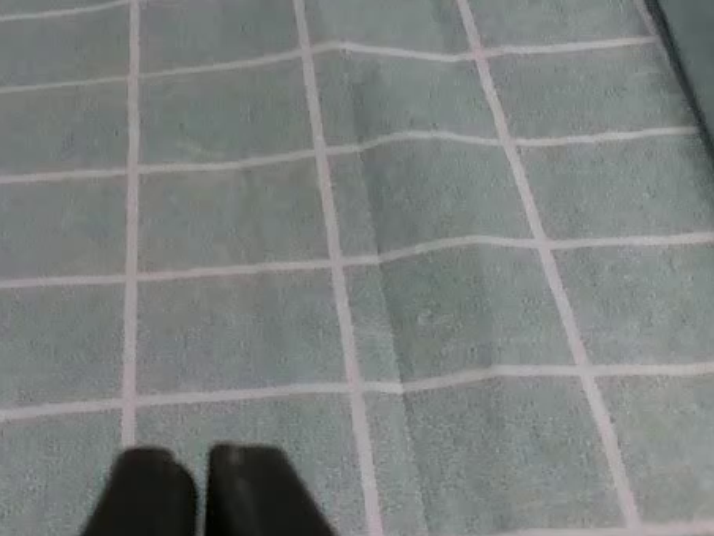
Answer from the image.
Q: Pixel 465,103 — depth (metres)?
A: Depth: 0.376 metres.
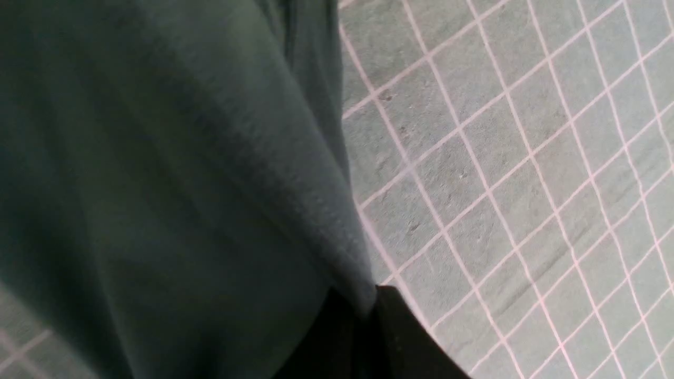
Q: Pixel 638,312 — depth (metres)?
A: Depth: 0.392 metres.
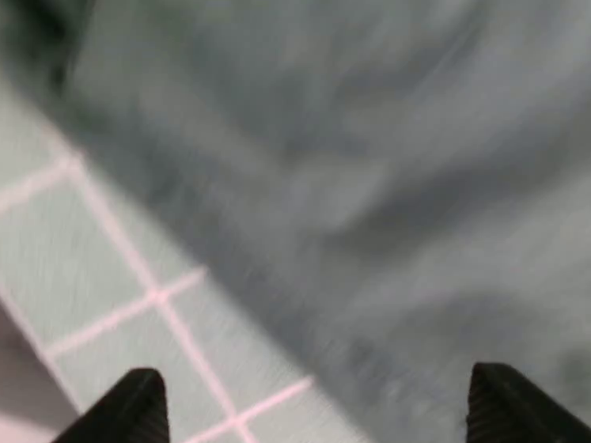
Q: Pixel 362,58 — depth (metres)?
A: Depth: 0.218 metres.
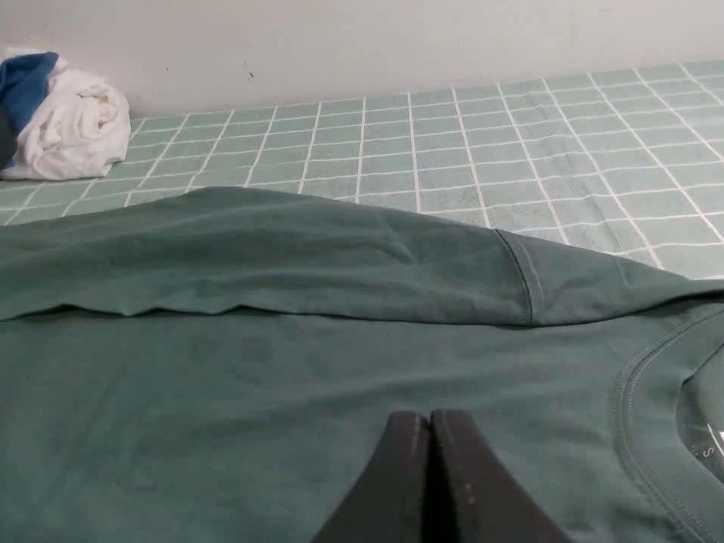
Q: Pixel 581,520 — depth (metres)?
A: Depth: 0.268 metres.
